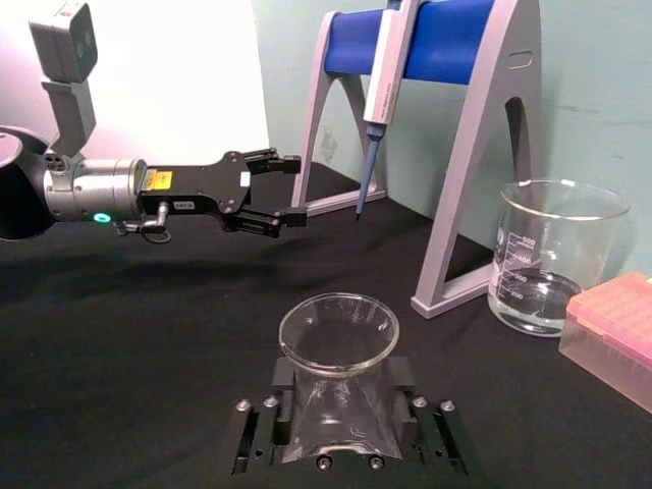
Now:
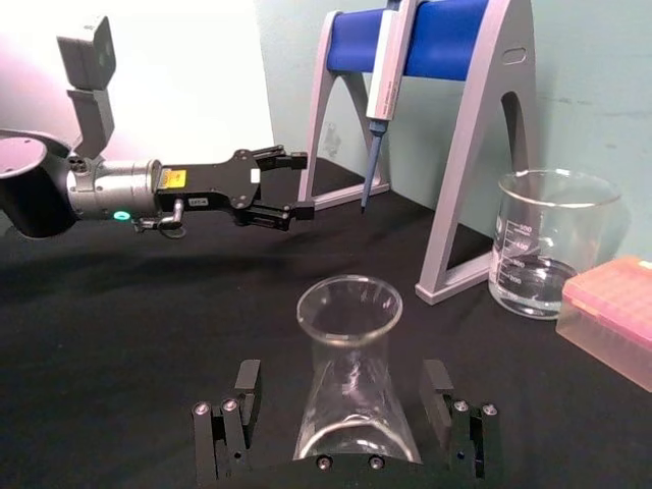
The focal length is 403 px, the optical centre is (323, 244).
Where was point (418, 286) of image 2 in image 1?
[414, 299]
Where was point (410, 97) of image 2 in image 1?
[409, 100]
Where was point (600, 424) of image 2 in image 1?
[607, 453]
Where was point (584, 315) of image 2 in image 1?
[589, 334]
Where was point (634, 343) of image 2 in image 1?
[642, 366]
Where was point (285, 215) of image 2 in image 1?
[276, 221]
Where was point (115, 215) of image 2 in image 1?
[95, 217]
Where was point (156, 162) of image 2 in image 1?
[140, 162]
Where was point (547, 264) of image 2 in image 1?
[549, 278]
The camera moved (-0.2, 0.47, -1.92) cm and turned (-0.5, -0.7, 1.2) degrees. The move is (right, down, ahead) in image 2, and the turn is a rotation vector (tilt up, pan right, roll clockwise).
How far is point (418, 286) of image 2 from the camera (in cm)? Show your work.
Same point in image 1: (414, 299)
Lens distortion: small
With the camera's turn undone = (414, 299) rotated by (0.5, 0.7, -1.2) degrees = (420, 294)
Shift in y = 294 − 286 = 8 px, too small to triangulate
Estimated depth ≈ 41.1 cm
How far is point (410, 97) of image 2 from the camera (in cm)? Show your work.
Same point in image 1: (409, 100)
Lens distortion: small
With the camera's turn undone = (409, 100) rotated by (0.5, 0.7, -1.2) degrees = (411, 94)
Shift in y = 94 − 97 = -3 px, too small to triangulate
Estimated depth ≈ 58.1 cm
